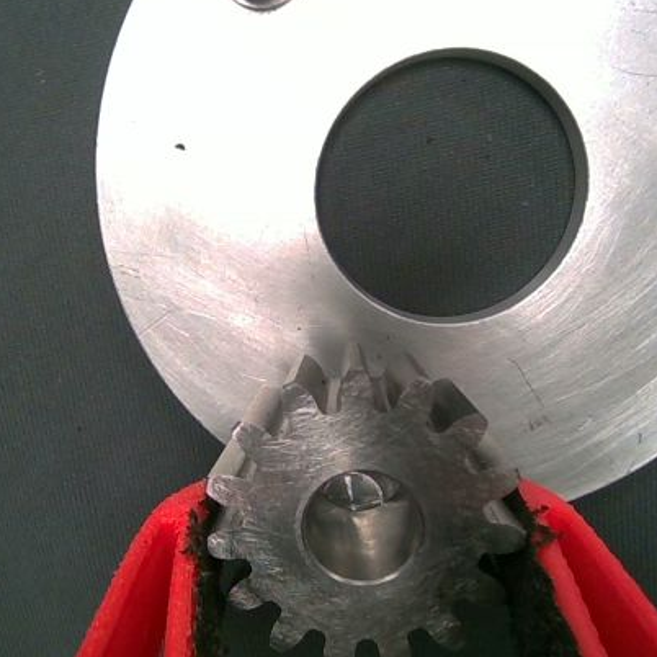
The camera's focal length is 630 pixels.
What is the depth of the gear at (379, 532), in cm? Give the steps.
Physical size ≈ 3.8 cm
Opposite edges: (255, 399), (452, 611)
Apparent size = √((452 − 255)² + (611 − 399)²) = 289 px
Distance = focal length × physical size ÷ apparent size = 630 × 3.8 ÷ 289 = 8.3 cm
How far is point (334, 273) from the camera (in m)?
0.12
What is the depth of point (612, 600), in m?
0.07
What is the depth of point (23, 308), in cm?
13.4
